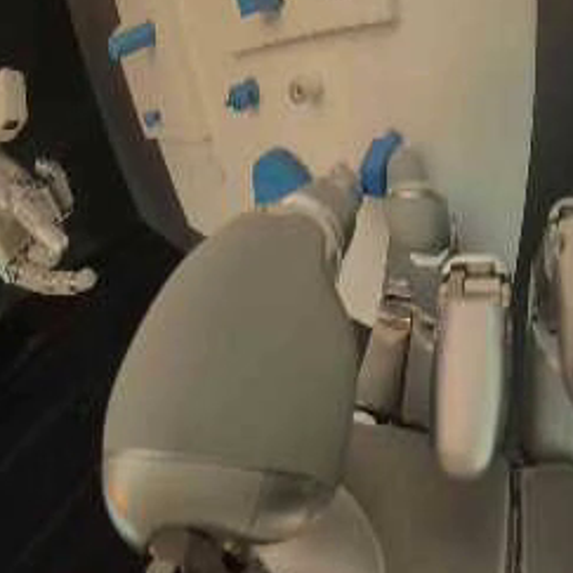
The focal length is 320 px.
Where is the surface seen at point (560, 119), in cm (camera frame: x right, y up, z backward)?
(9.7, 4.6, -8.1)

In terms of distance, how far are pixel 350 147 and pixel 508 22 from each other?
98 millimetres

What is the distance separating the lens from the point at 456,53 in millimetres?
96

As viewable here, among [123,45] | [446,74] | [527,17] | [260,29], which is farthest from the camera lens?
[123,45]

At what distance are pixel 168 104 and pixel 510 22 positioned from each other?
297 millimetres

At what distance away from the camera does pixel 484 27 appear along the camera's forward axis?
83 millimetres

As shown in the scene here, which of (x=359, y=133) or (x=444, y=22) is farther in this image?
(x=359, y=133)

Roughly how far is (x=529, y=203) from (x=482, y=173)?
0.92 inches

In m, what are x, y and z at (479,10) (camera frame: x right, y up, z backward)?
(0.065, 0.077, -0.080)

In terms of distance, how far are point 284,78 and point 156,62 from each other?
6.67 inches

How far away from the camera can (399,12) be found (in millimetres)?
102

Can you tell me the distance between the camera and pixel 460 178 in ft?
0.407

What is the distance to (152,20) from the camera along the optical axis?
23.5 cm

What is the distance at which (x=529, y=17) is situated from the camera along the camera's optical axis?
0.228 feet

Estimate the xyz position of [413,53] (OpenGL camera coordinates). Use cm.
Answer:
(5.0, 7.6, -10.9)

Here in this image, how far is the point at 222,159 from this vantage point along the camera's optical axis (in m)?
0.282

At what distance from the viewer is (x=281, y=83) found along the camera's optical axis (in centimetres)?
17.6

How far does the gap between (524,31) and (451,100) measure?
38 millimetres

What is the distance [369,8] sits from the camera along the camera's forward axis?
10.5 centimetres

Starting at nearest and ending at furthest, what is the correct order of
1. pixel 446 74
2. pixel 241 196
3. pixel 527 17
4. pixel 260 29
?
pixel 527 17, pixel 446 74, pixel 260 29, pixel 241 196

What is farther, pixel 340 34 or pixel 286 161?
pixel 286 161

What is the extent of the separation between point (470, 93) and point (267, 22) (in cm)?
10.9
